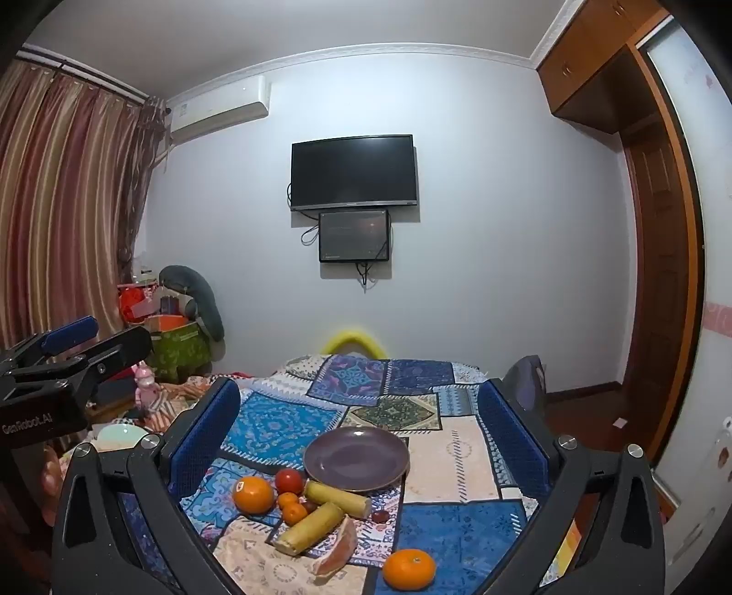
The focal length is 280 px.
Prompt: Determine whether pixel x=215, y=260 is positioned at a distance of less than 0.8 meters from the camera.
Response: no

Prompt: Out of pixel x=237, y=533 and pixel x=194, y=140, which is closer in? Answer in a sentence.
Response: Between pixel x=237, y=533 and pixel x=194, y=140, the one more in the foreground is pixel x=237, y=533.

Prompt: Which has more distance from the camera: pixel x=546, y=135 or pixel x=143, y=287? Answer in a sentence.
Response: Of pixel x=143, y=287 and pixel x=546, y=135, the one sitting further away is pixel x=143, y=287.

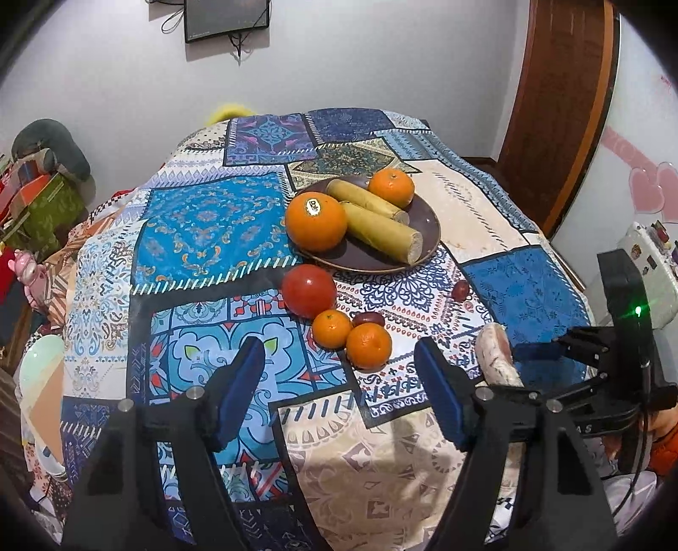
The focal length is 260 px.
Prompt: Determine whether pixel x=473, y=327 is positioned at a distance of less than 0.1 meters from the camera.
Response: no

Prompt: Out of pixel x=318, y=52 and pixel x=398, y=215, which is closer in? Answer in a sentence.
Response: Between pixel x=318, y=52 and pixel x=398, y=215, the one more in the foreground is pixel x=398, y=215.

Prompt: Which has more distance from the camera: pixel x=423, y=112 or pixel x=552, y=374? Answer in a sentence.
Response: Of pixel x=552, y=374 and pixel x=423, y=112, the one sitting further away is pixel x=423, y=112.

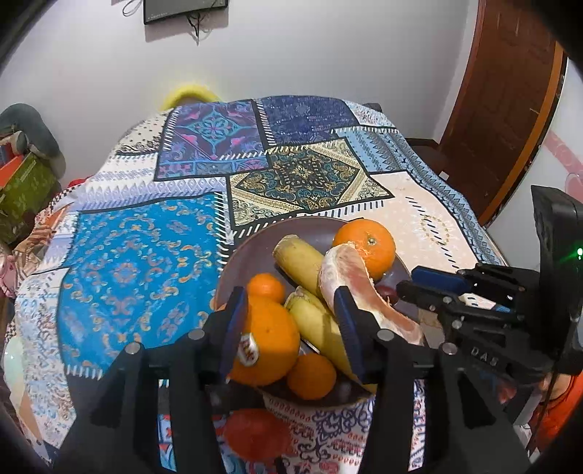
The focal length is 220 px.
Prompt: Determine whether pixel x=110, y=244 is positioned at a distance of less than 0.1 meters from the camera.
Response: no

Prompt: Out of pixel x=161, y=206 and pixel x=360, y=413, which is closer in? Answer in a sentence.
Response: Between pixel x=161, y=206 and pixel x=360, y=413, the one more in the foreground is pixel x=360, y=413.

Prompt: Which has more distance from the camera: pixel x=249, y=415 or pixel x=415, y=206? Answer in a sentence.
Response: Of pixel x=415, y=206 and pixel x=249, y=415, the one sitting further away is pixel x=415, y=206.

